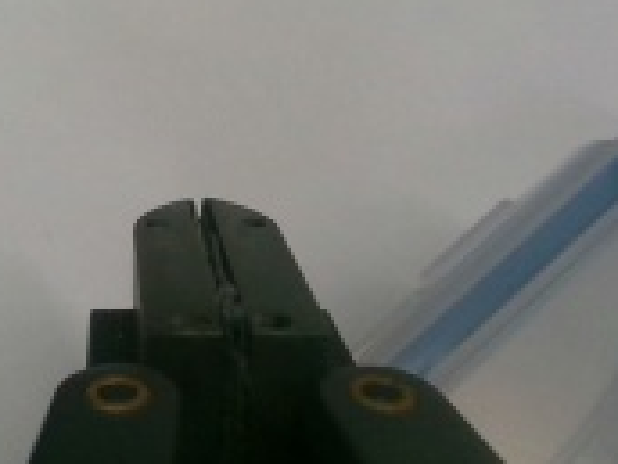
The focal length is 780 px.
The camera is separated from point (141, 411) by 0.068 meters.
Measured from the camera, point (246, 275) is 0.089 meters away.
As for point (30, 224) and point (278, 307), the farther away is point (30, 224).
